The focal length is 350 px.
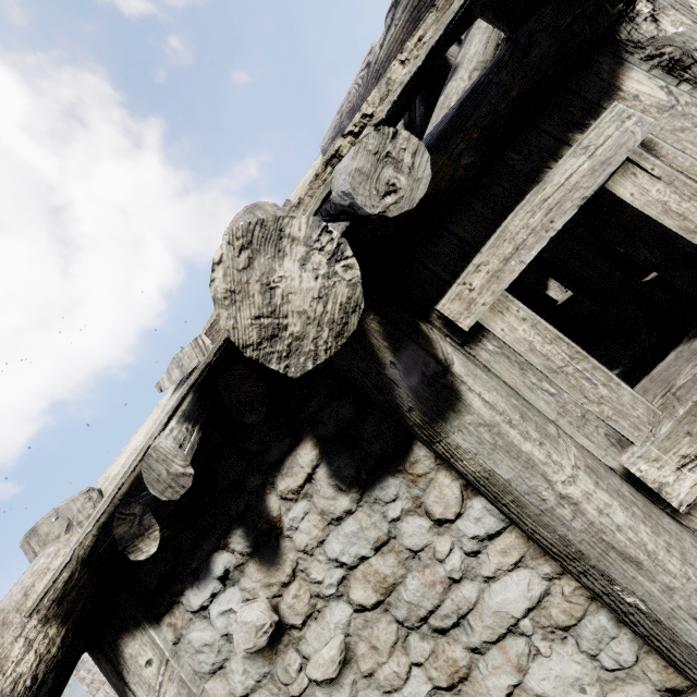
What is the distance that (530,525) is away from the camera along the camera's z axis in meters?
1.69

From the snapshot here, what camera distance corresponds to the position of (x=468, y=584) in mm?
1836

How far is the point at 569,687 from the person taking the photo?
5.59ft

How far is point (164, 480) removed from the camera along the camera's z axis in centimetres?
151

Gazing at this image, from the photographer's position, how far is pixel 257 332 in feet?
4.25

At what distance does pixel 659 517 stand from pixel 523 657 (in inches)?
38.1

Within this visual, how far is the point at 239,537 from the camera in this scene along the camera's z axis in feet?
7.13

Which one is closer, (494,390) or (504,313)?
(494,390)

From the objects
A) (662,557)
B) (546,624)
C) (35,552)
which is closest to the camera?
(662,557)

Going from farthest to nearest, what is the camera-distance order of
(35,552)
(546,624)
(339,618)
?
(35,552) > (339,618) > (546,624)

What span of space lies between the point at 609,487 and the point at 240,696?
2451 mm

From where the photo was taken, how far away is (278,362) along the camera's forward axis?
1325mm

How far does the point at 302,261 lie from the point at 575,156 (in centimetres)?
159

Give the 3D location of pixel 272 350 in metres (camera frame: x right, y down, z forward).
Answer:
(-0.29, 0.01, 1.32)

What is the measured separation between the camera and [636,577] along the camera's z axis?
1.54 meters

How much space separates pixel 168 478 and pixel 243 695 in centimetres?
168

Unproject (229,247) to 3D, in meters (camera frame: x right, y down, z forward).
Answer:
(-0.42, -0.35, 1.21)

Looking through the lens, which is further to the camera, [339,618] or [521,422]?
[339,618]

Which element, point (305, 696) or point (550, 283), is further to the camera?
point (550, 283)

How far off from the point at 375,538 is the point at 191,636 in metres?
1.40

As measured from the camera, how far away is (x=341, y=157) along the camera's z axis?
145cm

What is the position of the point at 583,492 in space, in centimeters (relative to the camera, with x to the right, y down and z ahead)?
(108, 66, 160)

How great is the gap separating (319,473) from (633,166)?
2338mm
